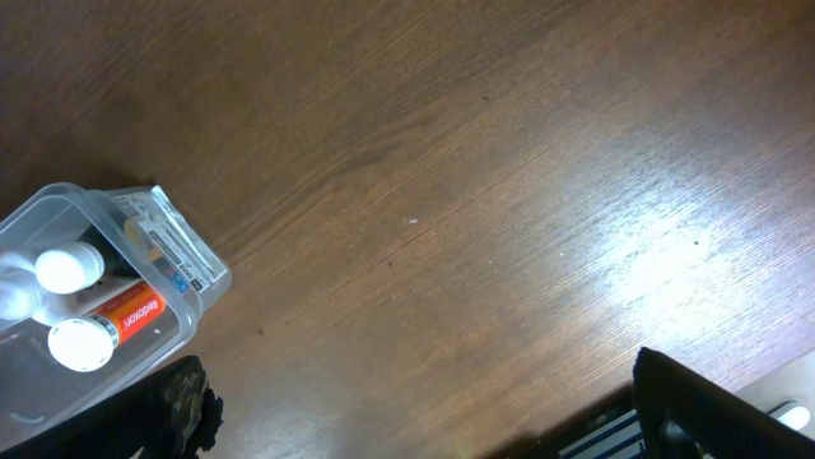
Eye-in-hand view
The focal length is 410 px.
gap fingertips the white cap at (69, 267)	26cm.
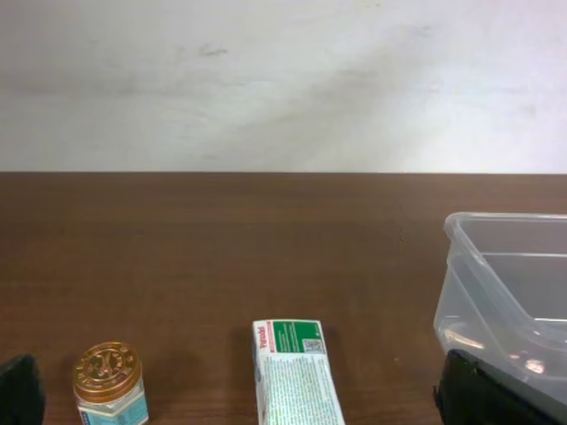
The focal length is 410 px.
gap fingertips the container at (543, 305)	36cm.
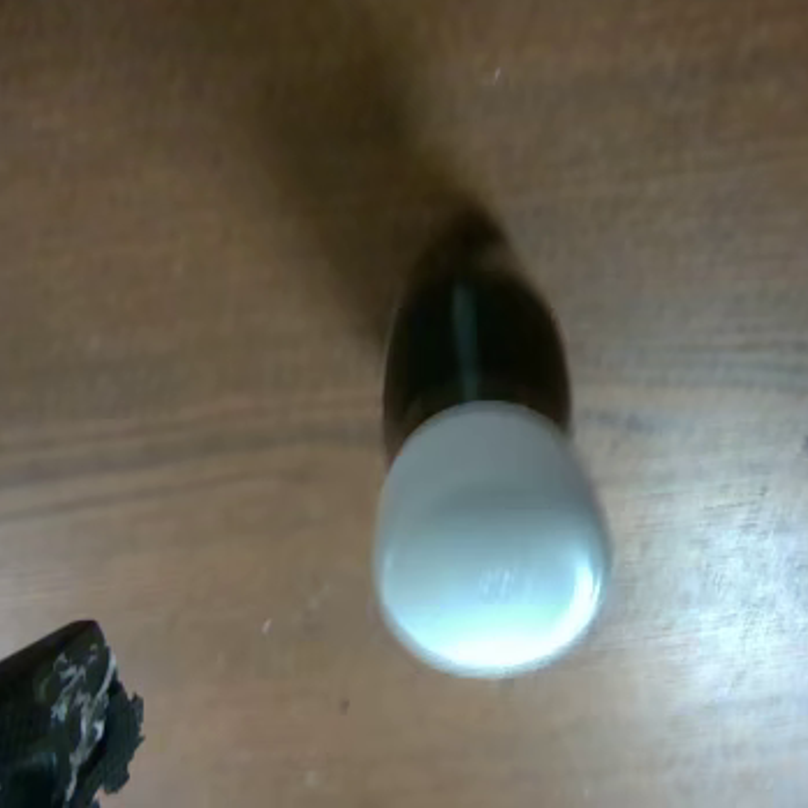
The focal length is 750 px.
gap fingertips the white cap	2cm.
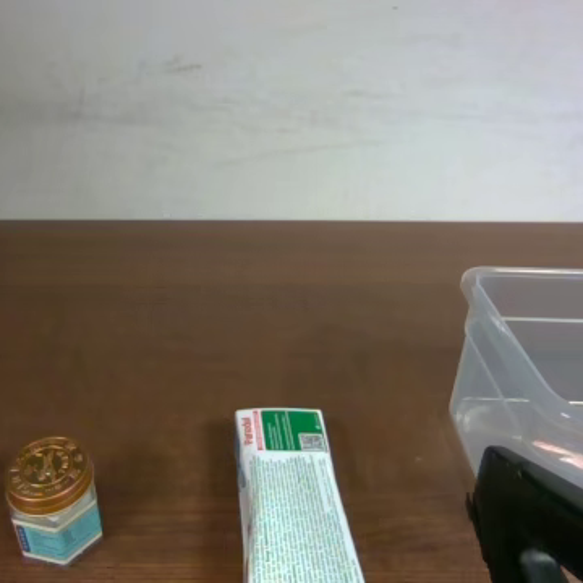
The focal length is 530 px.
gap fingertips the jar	17cm.
